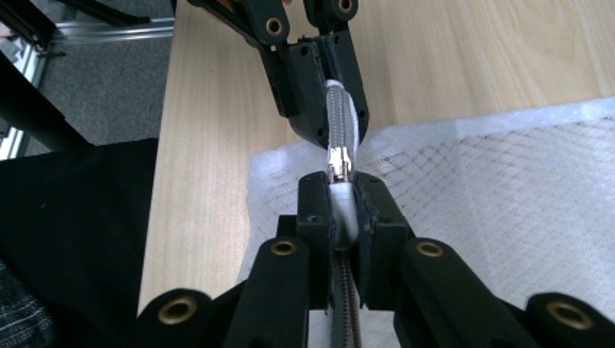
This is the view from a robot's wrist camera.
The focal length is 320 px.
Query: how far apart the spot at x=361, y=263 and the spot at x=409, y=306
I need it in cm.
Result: 1.8cm
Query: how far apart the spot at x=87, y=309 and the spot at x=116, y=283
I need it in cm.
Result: 2.3cm
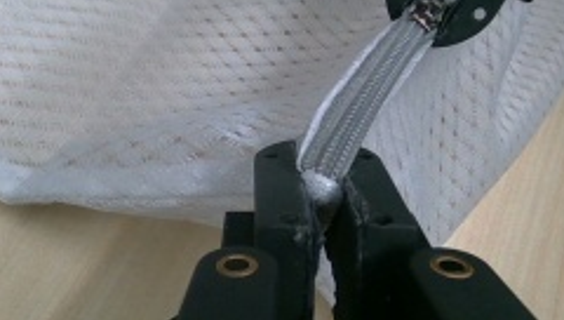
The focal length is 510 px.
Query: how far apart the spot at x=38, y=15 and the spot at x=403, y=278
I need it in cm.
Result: 15.1cm
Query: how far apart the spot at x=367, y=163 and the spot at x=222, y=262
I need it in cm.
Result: 3.7cm
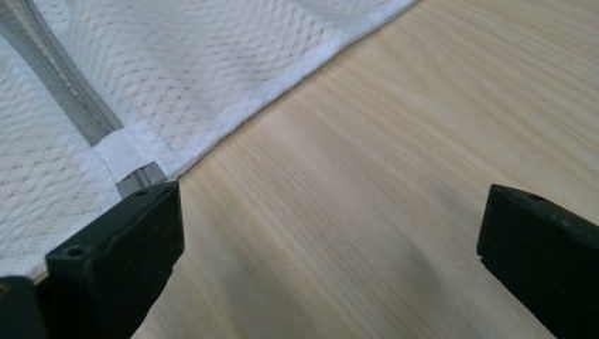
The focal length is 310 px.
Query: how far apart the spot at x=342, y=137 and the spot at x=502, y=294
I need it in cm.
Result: 8.6cm
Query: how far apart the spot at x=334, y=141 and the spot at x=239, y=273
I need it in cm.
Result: 6.9cm
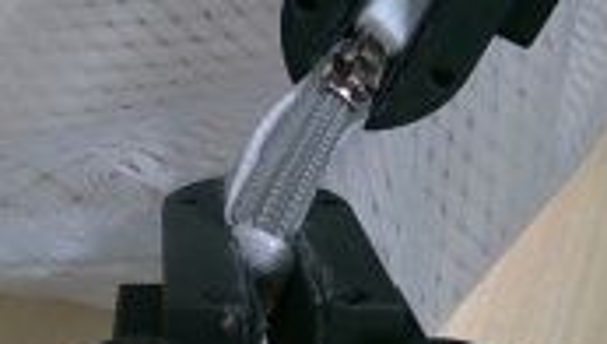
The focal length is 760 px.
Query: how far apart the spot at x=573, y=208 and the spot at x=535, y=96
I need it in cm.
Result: 2.9cm
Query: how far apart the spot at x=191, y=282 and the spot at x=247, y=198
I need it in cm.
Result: 1.4cm
